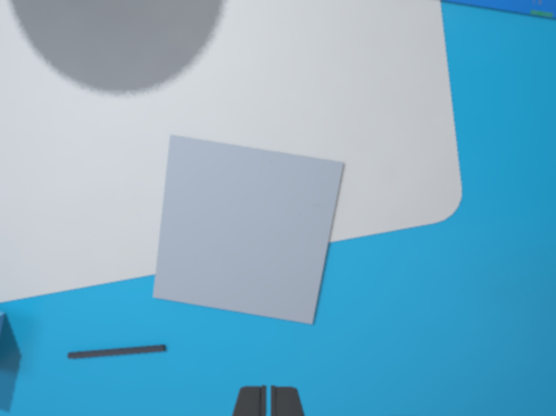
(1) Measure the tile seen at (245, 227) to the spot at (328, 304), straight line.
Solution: A straight line from the tile seen at (245, 227) to the spot at (328, 304) would be 61 millimetres long.
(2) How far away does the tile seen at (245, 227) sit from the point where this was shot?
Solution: From the look of it, the tile seen at (245, 227) is 231 millimetres from the camera.
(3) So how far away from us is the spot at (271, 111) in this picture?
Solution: Relative to the camera, the spot at (271, 111) sits at a depth of 223 millimetres.
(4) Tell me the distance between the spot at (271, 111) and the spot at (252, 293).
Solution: A straight line from the spot at (271, 111) to the spot at (252, 293) would be 95 millimetres long.
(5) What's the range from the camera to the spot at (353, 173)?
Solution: From the viewpoint of this photo, the spot at (353, 173) is 227 millimetres away.
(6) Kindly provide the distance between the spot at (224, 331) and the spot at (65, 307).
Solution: The distance from the spot at (224, 331) to the spot at (65, 307) is 91 millimetres.
